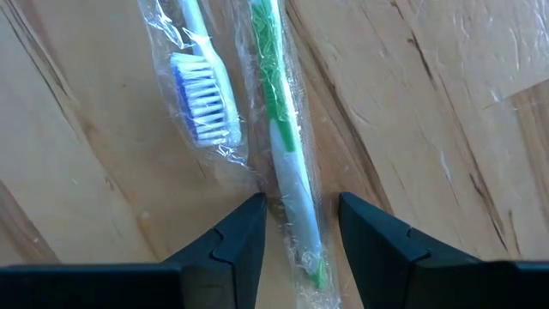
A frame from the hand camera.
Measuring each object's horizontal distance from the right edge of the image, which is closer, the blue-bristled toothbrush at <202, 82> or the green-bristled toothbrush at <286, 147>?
The green-bristled toothbrush.

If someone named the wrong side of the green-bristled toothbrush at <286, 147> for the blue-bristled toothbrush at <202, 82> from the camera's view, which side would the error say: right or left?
Right.

